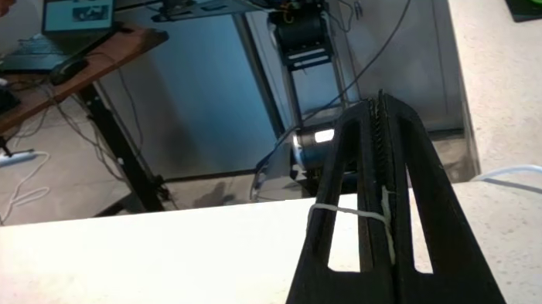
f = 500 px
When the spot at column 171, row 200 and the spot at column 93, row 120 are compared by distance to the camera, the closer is the spot at column 93, row 120.
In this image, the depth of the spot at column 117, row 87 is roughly 1.83m.
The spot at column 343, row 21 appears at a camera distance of 1.43m.
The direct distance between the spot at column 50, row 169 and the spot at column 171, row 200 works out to 0.90m.
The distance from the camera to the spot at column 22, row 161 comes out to 2.75m.
